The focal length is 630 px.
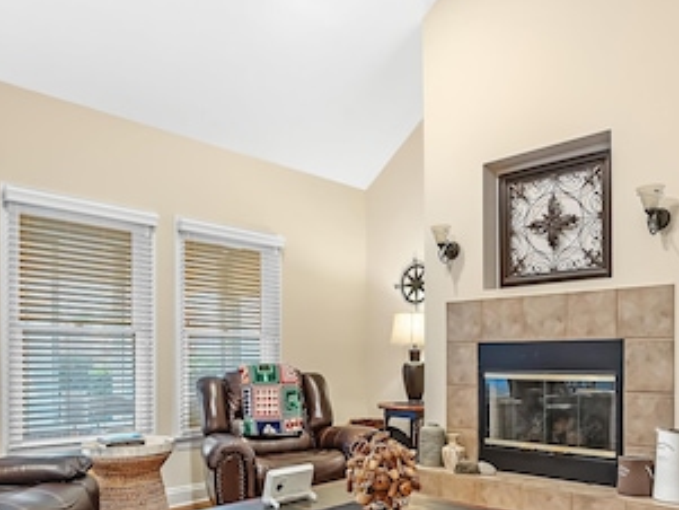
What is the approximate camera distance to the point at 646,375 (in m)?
3.50

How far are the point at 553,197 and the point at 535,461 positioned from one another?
1.72 metres

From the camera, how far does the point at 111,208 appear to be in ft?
14.5

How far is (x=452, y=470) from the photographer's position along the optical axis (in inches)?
161

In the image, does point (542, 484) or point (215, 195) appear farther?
point (215, 195)

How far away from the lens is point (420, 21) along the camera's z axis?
4.96 metres

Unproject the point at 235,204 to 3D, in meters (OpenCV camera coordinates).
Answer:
(-0.82, -0.38, 5.16)

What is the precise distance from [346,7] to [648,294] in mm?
2771

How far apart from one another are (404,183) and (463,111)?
1320mm

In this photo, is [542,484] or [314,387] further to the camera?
[314,387]

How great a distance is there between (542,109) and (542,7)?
667mm

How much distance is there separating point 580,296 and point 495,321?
0.62m

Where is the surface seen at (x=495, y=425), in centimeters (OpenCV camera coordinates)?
(107, 117, 421)

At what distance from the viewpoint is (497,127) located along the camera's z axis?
14.5 ft

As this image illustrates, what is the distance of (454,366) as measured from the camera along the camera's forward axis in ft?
14.6

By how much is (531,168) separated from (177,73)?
2.47m

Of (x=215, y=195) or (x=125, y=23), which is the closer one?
(x=125, y=23)

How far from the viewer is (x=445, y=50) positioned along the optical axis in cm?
479

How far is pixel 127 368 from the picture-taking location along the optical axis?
4.46 metres

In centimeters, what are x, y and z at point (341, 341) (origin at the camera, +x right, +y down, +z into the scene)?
(3, 82, 579)

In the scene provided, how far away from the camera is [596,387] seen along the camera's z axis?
3.73 meters
